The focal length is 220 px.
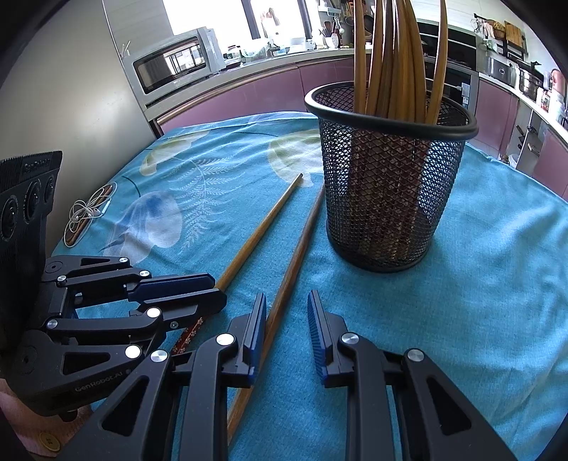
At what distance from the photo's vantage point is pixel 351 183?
0.099 meters

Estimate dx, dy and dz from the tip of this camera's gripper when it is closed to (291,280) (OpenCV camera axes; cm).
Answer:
(0.3, -1.4, 1.0)

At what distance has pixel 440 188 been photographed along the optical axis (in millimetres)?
83

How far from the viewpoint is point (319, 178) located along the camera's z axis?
0.201 m

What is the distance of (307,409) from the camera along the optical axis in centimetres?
9.0

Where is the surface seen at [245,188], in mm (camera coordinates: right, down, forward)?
(-40, -58, 214)

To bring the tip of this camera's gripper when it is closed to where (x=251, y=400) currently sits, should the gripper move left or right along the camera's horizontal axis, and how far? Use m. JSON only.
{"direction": "left", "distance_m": 0.019}

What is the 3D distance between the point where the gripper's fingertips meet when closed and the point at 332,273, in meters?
0.035

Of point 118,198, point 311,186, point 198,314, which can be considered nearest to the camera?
point 198,314

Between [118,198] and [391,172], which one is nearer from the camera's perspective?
[391,172]

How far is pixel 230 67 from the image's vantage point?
824 millimetres

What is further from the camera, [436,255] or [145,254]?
[145,254]

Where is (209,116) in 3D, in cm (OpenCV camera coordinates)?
(-26.5, -45.9, 64.1)

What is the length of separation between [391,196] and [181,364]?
11.5 cm

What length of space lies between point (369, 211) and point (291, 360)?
9.0 cm

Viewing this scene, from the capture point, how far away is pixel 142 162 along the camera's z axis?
1.196 ft

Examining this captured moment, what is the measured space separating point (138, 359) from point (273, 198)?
16.5 cm

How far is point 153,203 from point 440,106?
30.8 centimetres

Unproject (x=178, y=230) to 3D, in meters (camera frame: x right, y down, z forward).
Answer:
(-0.105, -0.015, 0.197)

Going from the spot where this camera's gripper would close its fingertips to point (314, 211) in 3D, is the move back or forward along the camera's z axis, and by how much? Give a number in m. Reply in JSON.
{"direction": "forward", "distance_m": 0.043}

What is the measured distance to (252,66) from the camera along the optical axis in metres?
0.641

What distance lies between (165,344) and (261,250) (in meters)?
0.101

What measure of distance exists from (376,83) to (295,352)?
167mm

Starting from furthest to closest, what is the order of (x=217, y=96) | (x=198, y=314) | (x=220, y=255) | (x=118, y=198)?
1. (x=217, y=96)
2. (x=118, y=198)
3. (x=220, y=255)
4. (x=198, y=314)

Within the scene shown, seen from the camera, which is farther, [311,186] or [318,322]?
[311,186]

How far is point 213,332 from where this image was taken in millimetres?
127

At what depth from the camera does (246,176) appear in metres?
0.228
